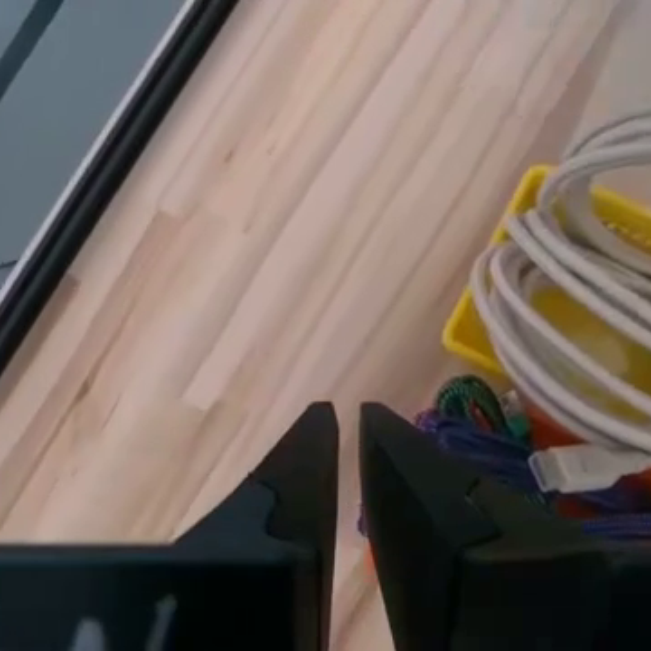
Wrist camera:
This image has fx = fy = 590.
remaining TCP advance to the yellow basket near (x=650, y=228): 21.7 centimetres
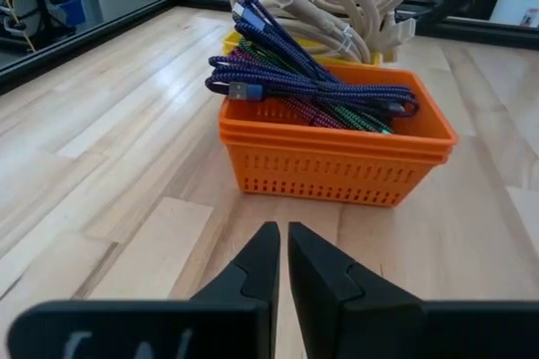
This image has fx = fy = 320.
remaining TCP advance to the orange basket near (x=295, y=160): 11.8 centimetres
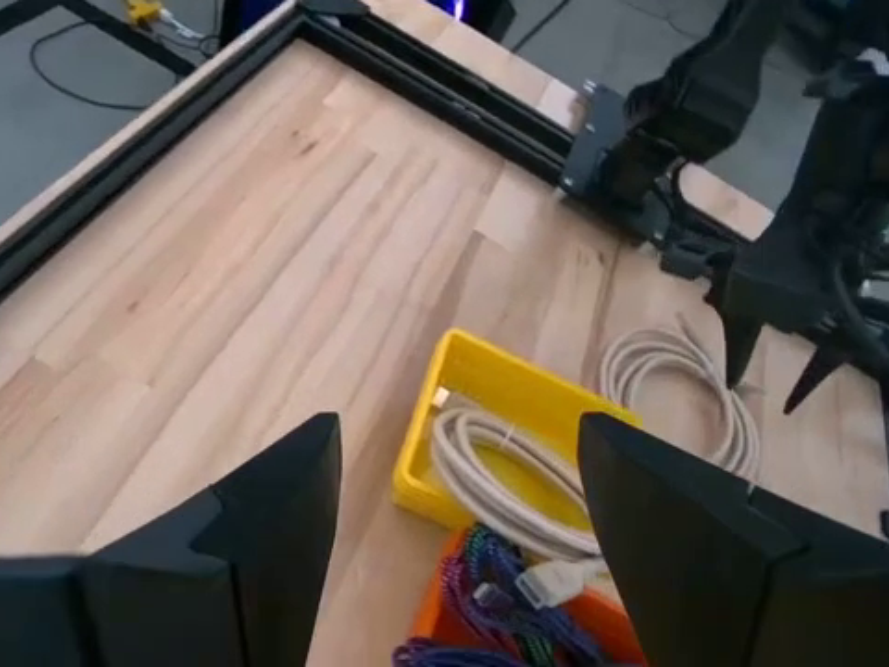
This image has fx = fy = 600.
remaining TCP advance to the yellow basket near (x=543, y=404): 28.4 centimetres
